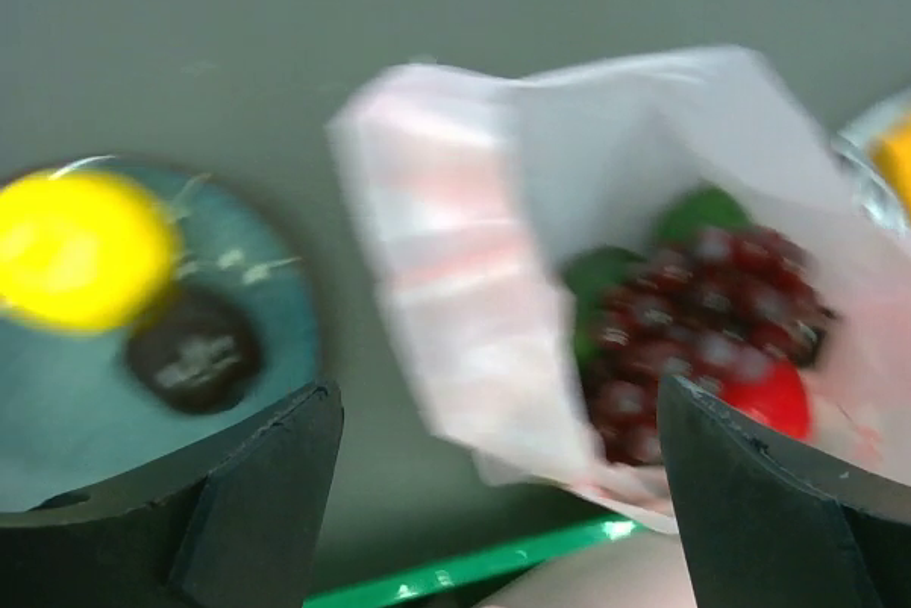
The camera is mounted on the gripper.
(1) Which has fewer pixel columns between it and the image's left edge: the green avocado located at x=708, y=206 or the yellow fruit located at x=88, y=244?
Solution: The yellow fruit
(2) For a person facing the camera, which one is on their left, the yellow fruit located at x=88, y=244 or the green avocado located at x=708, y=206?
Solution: The green avocado
